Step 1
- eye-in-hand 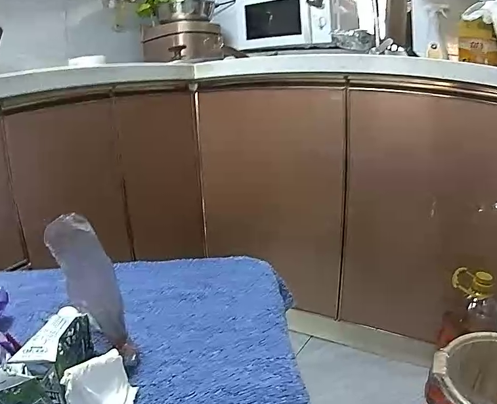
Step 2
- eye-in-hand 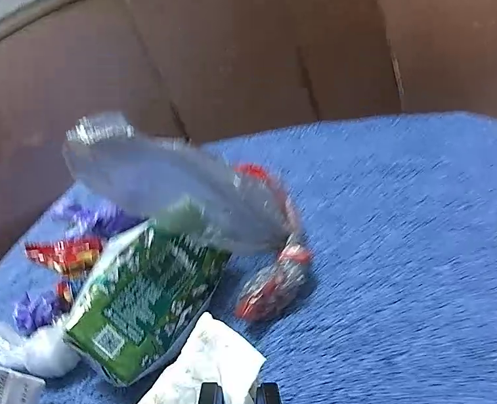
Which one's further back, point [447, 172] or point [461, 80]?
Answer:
Point [461, 80]
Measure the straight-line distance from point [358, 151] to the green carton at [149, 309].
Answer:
24.0 cm
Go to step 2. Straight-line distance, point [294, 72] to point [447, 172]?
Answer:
57.0 cm
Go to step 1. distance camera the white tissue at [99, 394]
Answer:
27.6 cm
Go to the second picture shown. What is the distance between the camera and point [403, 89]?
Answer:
98.4 cm
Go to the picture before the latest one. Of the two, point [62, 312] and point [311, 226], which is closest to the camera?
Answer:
Point [62, 312]
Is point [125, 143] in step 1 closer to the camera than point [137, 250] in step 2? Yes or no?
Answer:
No
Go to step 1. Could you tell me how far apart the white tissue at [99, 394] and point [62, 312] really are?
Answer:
10.8 cm
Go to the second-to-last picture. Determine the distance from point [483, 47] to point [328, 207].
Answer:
78.5 cm
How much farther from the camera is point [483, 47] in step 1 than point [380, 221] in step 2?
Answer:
83.0 cm
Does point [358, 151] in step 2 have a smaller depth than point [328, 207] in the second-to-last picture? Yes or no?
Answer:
Yes
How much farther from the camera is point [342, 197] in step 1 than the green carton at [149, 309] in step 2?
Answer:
79.6 cm
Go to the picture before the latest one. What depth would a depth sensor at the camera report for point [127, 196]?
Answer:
97.7 cm
